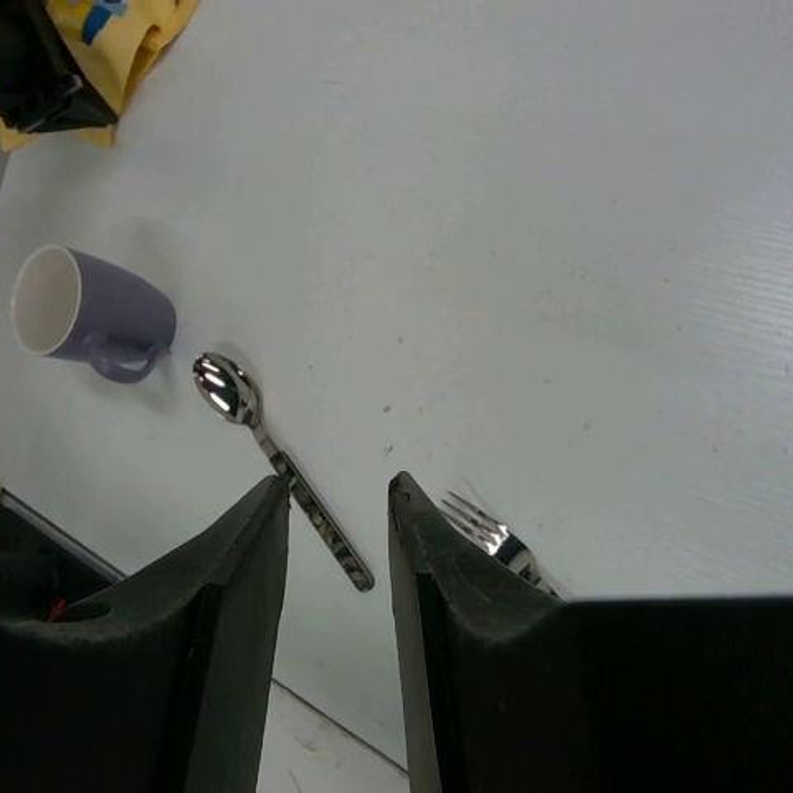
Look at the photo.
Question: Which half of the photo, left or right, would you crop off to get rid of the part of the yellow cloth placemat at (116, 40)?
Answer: left

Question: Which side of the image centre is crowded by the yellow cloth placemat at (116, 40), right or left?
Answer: left

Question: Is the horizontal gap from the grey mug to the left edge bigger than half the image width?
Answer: no

